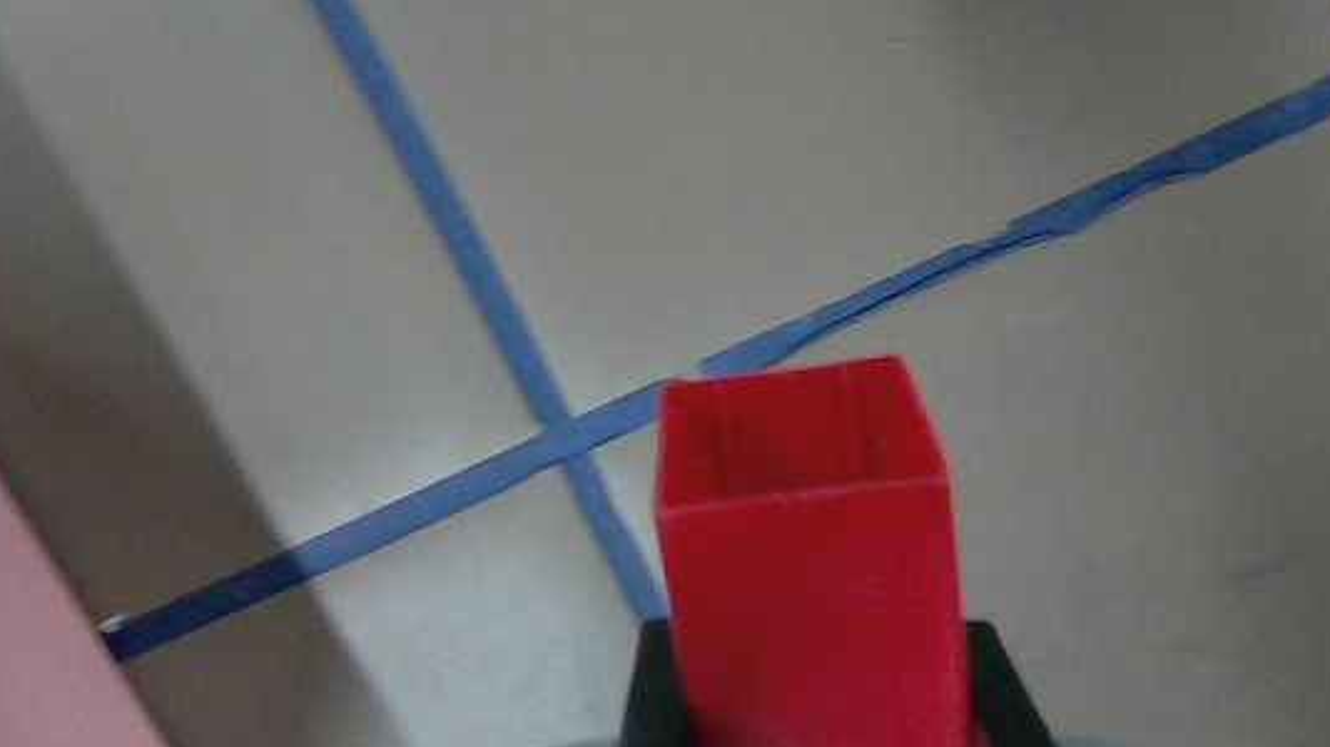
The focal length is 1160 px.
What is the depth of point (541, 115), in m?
0.296
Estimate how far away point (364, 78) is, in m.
0.295
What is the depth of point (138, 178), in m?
0.299
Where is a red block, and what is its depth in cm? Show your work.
Location: (813, 715)
Edge pixels: (672, 635), (956, 599)
Size in pixels = √((956 - 672)² + (635 - 599)²) = 286 px
Actual size ≈ 3.0 cm
Distance = focal length × actual size / size in pixels = 1160 × 3.0 / 286 = 12.2 cm
